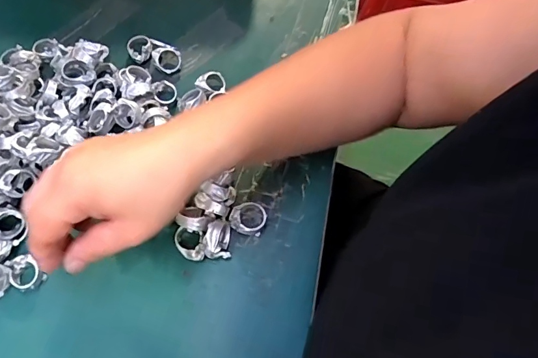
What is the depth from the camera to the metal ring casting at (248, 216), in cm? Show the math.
Edge pixels: (228, 218), (267, 218)
Real size across the line of sight: about 3.2 cm
Apparent size = 267 - 228 = 39 px
Focal length: about 420 px
Distance from the camera = focal length * real size / apparent size = 420 * 3.2 / 39 = 34.5 cm
